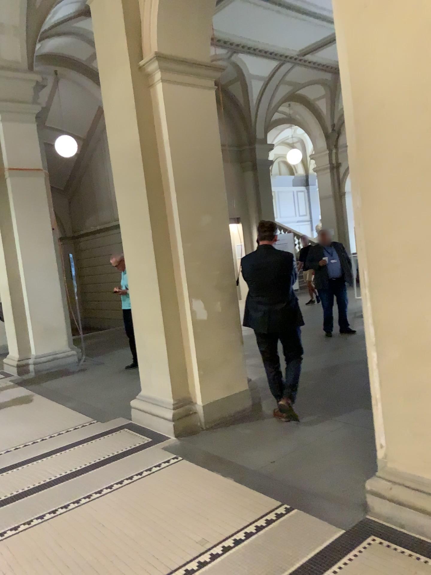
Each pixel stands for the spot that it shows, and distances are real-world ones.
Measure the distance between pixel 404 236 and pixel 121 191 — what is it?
2.82 m

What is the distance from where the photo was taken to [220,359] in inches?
174

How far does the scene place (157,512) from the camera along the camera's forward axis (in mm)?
2893

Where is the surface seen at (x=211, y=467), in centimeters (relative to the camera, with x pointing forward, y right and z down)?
(343, -4, 130)

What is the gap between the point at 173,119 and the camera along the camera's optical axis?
4.14 metres

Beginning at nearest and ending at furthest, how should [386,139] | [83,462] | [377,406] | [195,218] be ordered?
1. [386,139]
2. [377,406]
3. [83,462]
4. [195,218]

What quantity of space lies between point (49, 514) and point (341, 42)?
130 inches

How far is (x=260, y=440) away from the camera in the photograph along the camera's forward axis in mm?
3830

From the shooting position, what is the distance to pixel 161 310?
4.21 m

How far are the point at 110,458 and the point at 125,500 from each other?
759 mm

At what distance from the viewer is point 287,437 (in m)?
3.81

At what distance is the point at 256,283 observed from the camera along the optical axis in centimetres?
403

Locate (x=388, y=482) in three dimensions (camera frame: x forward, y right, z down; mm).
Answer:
(2537, 912, 1044)

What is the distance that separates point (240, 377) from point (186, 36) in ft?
10.2

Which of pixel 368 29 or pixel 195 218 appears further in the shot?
pixel 195 218

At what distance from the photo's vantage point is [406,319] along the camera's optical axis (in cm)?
238

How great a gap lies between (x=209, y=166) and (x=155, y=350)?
1737 mm

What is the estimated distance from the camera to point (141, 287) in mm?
4363

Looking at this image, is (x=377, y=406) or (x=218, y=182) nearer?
(x=377, y=406)

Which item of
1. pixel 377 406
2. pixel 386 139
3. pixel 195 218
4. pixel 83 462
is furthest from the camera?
pixel 195 218

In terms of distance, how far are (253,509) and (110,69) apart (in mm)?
3712

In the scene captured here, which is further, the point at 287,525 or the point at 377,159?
the point at 287,525

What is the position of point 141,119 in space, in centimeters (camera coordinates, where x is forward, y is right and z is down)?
(417, -65, -145)
